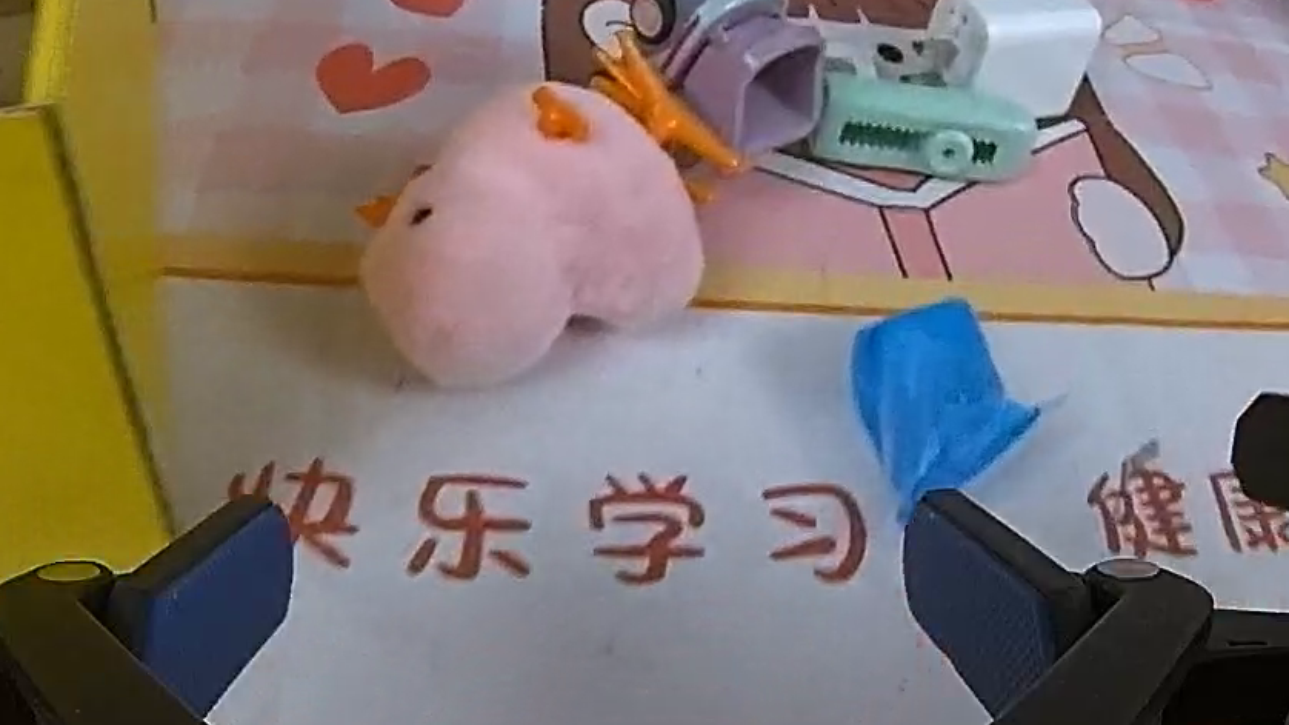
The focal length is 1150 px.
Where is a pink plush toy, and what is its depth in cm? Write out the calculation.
Location: (549, 208)
Edges: (365, 292), (675, 168)
Apparent size = sqrt((675 - 365)**2 + (292 - 168)**2) = 334 px
Actual size ~ 7.2 cm
Distance from the camera = focal length * actual size / apparent size = 1150 * 7.2 / 334 = 24.8 cm
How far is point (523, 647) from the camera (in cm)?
21.0
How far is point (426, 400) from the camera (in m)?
0.249
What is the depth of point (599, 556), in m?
0.227
